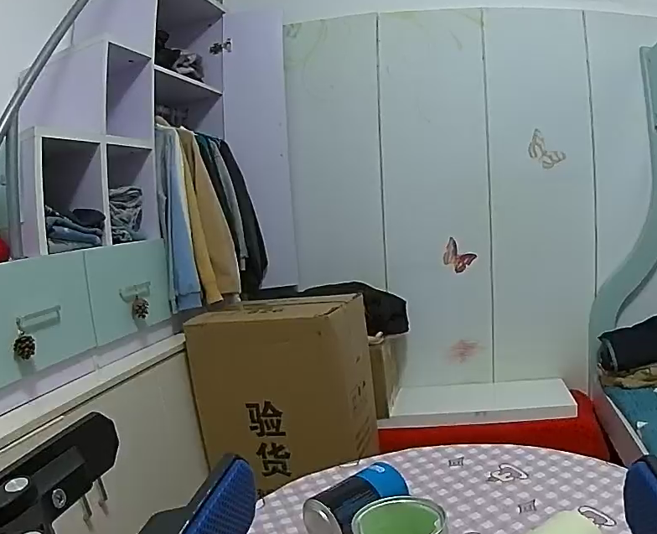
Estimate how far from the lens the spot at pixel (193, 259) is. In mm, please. 1505 mm
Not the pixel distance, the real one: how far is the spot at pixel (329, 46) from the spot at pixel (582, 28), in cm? 97.3 cm
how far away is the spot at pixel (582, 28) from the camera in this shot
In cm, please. 165.5 cm
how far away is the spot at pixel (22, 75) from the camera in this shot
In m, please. 1.347 m
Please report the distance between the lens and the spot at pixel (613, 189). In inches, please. 66.2 in
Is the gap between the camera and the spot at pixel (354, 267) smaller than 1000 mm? nope
